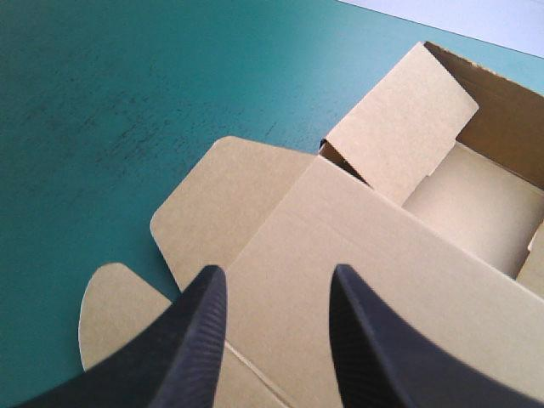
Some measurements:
<question>How far should the end effector advance along its axis to be level with the box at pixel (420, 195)? Report lengths in cm. Answer in JSON.</question>
<answer>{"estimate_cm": 34.2}</answer>
<question>Where is the box left-right relative to the gripper fingers, and how far? Report lengths in cm. Answer in JSON. Count right as positive.</question>
<answer>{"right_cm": 16.7}</answer>
